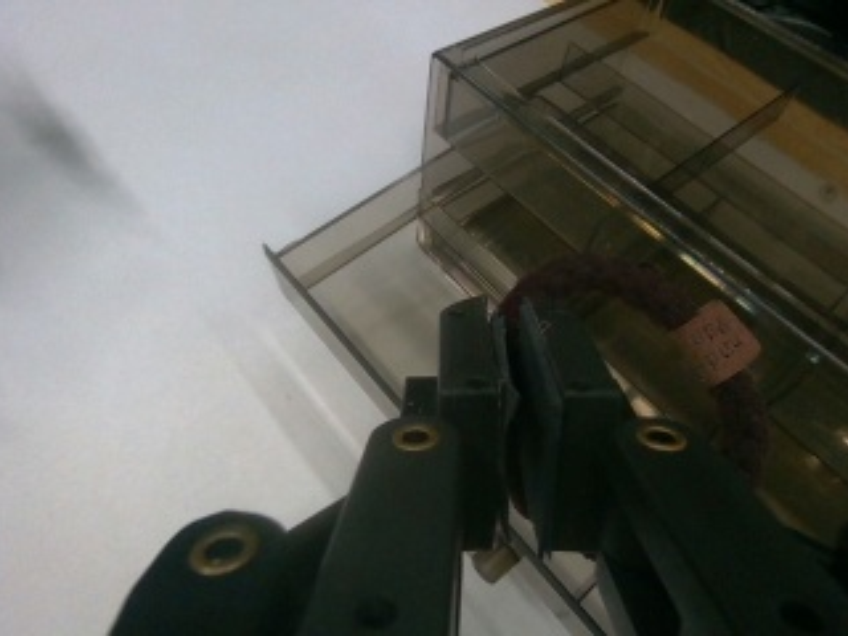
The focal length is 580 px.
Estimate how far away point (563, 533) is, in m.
0.077
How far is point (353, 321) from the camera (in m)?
0.256
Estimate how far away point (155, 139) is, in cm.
30.6
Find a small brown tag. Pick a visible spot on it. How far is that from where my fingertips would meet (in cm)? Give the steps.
Where the fingertips would meet: at (492, 351), depth ≈ 11.2 cm
Small brown tag: at (714, 337), depth ≈ 9.4 cm
Ahead = object depth - fingertip depth = 9.4 - 11.2 = -1.8 cm
Right of the fingertips ≈ 3.5 cm
Down from the fingertips ≈ -0.3 cm
Straight-line distance = √(ahead² + right² + down²) = √((-1.8)² + 3.5² + (-0.3)²) = 3.9 cm
